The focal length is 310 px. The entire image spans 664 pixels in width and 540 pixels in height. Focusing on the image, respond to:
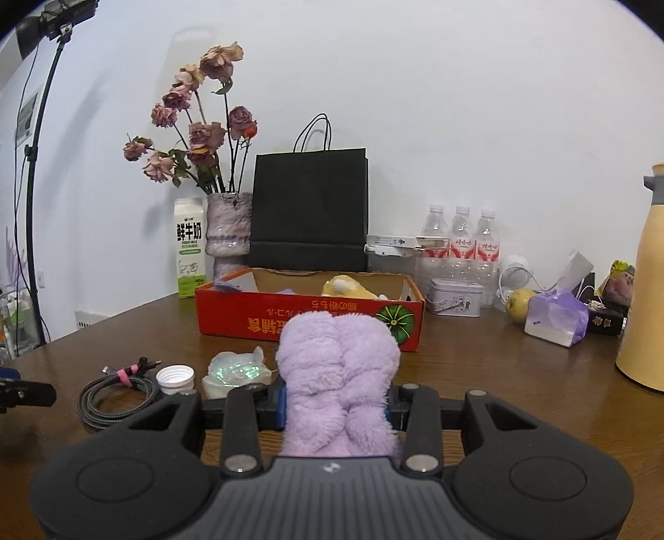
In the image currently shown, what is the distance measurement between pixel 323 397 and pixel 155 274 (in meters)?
0.978

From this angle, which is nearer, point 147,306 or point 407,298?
point 407,298

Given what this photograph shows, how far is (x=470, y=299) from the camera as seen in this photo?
0.583m

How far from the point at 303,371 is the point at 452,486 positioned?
0.237 feet

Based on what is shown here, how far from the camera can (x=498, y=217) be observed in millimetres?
657

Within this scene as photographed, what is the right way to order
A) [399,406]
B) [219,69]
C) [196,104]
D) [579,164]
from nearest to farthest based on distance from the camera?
[399,406]
[219,69]
[579,164]
[196,104]

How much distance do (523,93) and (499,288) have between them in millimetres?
533

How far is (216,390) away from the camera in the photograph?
0.226 metres

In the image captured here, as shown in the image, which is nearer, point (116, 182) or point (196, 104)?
point (196, 104)

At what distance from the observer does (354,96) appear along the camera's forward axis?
658 mm

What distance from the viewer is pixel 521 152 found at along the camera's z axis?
603 millimetres

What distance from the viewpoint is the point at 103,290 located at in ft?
3.154

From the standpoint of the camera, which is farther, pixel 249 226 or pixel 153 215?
pixel 153 215

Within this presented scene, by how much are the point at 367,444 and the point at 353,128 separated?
0.755 meters

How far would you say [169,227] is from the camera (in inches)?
33.05

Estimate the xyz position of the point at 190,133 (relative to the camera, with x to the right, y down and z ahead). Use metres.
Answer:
(-0.305, -0.355, 0.538)

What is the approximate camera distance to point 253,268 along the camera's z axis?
652mm

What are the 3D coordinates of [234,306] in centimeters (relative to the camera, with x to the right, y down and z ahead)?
(-14.2, 0.9, 42.9)

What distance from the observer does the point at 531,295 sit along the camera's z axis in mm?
516

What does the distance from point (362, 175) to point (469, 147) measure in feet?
0.986

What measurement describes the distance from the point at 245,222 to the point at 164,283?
1.369 feet

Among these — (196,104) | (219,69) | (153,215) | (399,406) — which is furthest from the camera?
(153,215)

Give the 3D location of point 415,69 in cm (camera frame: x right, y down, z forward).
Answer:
(21.0, -59.0, 60.7)
